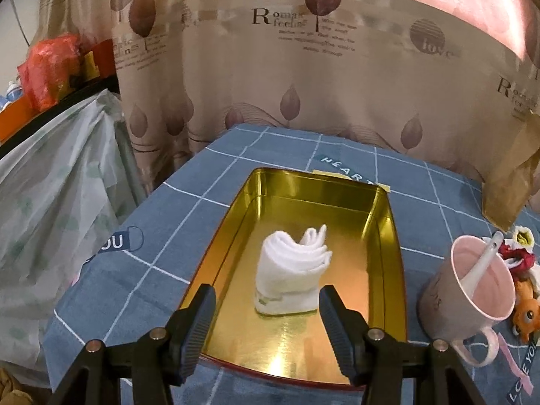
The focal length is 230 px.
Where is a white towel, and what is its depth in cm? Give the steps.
Position in the image: (290, 268)
Opposite edges: (258, 267), (323, 271)
Size in the image = √((323 - 258)² + (271 - 267)²) = 65 px
Actual size ≈ 4.8 cm
Depth = focal length × actual size / size in the image = 230 × 4.8 / 65 = 17.0 cm
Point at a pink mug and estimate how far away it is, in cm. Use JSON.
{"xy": [449, 315], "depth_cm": 14.4}
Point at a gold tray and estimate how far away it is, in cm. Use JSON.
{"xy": [290, 348], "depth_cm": 18.3}
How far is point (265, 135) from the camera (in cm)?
48.0
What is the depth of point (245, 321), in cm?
20.0
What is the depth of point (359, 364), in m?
0.063
